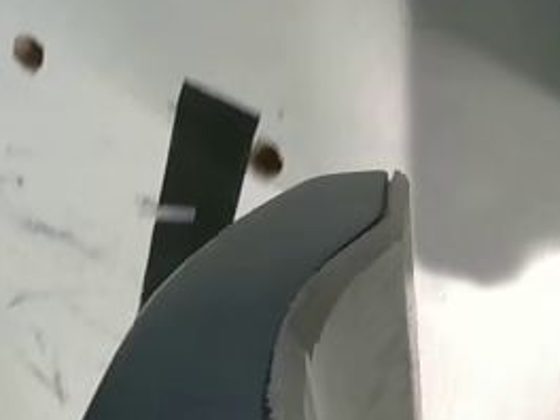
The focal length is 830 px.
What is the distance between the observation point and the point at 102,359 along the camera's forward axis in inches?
9.72

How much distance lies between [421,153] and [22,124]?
10.6 centimetres

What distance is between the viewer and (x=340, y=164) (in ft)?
0.624

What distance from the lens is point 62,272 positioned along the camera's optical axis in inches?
9.44

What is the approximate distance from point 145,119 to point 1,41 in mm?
42

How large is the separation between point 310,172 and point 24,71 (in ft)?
0.257

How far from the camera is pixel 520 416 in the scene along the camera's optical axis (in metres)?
0.195

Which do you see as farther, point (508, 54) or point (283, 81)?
point (283, 81)

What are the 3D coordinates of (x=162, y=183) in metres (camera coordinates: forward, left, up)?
(0.213, 0.029, 0.006)

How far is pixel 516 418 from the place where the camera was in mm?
195

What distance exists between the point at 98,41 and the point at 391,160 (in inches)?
2.98

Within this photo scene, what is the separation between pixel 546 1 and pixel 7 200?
15.3 cm

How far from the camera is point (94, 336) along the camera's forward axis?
244mm

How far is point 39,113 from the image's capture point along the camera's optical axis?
221 mm

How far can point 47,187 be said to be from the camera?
0.754ft

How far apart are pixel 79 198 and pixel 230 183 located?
4.6 cm

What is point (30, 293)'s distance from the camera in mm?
248

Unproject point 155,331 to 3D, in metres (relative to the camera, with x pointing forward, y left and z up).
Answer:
(0.091, 0.013, -0.013)

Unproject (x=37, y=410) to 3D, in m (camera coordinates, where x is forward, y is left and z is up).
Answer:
(0.268, 0.075, -0.063)
